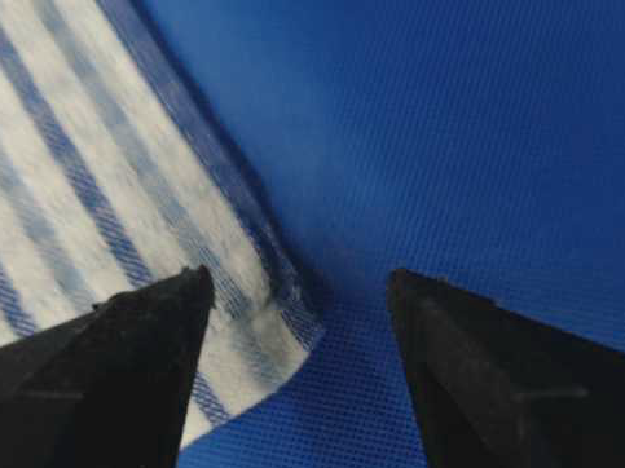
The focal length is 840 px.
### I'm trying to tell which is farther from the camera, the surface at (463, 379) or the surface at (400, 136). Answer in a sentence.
The surface at (400, 136) lies farther out.

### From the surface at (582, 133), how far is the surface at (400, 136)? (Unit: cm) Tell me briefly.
Around 4.0 cm.

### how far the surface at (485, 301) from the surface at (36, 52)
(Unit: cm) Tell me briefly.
Roughly 13.0 cm in a straight line.

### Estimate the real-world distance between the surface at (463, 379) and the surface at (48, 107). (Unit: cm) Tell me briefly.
Best guess: 12.9 cm.

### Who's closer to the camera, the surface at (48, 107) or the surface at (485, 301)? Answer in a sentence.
The surface at (485, 301) is closest.

